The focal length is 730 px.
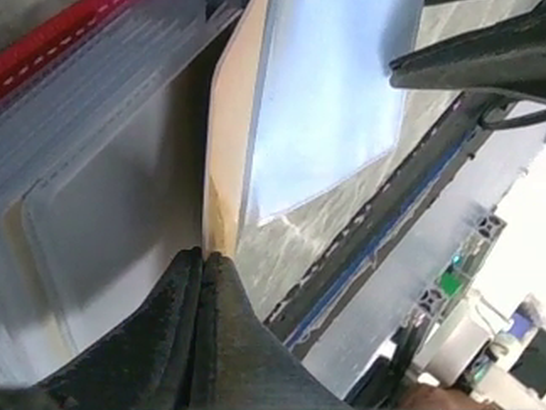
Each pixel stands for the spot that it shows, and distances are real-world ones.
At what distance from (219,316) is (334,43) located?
0.094m

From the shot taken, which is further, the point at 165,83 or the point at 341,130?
the point at 341,130

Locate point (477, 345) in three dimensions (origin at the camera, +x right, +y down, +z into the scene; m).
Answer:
(0.309, 0.211, 1.124)

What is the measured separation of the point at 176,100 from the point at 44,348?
5.1 centimetres

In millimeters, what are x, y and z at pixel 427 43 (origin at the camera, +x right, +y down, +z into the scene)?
(59, -62, 282)

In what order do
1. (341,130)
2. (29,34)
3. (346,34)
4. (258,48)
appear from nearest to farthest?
(29,34), (258,48), (346,34), (341,130)

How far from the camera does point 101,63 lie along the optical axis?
12.0cm

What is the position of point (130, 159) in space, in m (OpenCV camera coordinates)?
(-0.025, -0.008, 0.127)

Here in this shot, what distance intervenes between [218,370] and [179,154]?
65 mm

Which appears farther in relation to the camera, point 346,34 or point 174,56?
point 346,34

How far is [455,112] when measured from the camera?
0.398m

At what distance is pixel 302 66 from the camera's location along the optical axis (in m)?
0.175

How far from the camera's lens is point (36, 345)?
12.9 centimetres

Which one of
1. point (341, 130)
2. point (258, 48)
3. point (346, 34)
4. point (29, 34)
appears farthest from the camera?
point (341, 130)

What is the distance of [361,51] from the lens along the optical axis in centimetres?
18.8

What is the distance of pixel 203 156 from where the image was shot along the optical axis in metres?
0.152

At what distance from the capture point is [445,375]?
1.122m

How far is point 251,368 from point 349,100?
12.3 centimetres

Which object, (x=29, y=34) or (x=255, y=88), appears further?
(x=255, y=88)

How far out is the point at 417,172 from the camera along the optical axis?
16.16 inches

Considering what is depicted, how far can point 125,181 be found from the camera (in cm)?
13.0

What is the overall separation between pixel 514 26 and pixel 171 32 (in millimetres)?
90
